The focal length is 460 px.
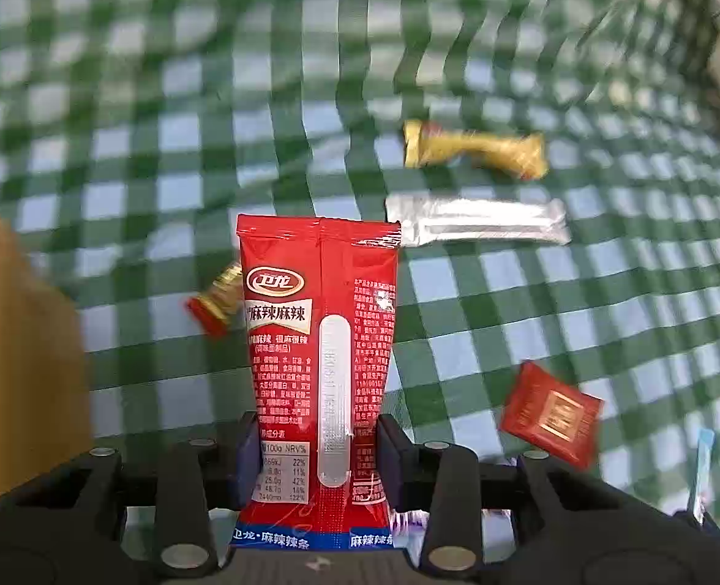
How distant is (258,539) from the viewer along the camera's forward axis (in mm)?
127

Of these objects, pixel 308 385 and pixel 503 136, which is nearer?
pixel 308 385

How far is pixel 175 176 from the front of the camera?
320 mm

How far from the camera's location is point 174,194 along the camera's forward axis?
314mm

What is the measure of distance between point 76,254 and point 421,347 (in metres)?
0.255

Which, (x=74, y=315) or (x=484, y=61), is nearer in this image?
(x=74, y=315)

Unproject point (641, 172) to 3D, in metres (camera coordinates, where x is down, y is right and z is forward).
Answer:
(-0.138, 0.322, 0.434)

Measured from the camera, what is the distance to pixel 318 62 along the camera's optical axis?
36.5 centimetres

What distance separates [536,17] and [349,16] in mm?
217

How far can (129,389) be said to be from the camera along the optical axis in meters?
0.258

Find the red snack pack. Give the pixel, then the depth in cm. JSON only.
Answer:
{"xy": [319, 370], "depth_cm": 14.2}

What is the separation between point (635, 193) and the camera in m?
0.415

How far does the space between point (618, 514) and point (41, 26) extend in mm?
472

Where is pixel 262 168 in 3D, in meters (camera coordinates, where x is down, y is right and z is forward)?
(-0.096, -0.074, 0.335)

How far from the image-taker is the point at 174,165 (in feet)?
1.061

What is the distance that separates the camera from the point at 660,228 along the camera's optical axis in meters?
0.408

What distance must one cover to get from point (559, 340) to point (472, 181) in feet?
0.488

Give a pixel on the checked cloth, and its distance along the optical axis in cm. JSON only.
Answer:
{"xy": [549, 321], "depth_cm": 33.5}
